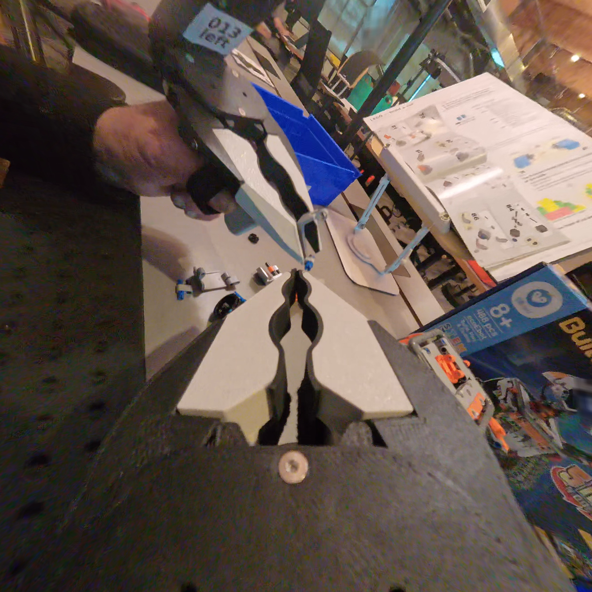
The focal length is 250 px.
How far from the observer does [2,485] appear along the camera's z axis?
0.411 ft

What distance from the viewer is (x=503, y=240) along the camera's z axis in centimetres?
35.5

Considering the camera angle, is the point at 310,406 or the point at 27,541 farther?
the point at 310,406

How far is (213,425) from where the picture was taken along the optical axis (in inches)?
2.37

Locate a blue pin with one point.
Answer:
[308,264]

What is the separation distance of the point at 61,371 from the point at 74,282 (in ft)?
0.231

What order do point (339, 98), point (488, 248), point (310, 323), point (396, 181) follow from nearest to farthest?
point (310, 323), point (488, 248), point (396, 181), point (339, 98)

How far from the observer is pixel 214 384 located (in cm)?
7.0

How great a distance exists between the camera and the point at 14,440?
0.443ft

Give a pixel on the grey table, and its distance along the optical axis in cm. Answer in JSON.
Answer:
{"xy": [179, 230], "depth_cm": 30.6}

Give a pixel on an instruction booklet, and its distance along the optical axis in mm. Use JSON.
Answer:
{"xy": [480, 154], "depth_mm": 422}

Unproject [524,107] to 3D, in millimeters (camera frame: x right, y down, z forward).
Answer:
(425, -349, 461)

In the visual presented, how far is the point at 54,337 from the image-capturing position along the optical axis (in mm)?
168

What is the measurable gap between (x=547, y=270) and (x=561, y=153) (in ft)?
0.858

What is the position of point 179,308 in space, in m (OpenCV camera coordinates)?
(-0.117, 0.012, 0.251)

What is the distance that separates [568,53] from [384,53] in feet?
10.400

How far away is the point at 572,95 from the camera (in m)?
4.639

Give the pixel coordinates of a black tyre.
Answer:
[227, 306]

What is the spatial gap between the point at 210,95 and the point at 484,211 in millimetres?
402

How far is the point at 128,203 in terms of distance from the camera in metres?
0.279

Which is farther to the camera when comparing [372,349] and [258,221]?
[258,221]
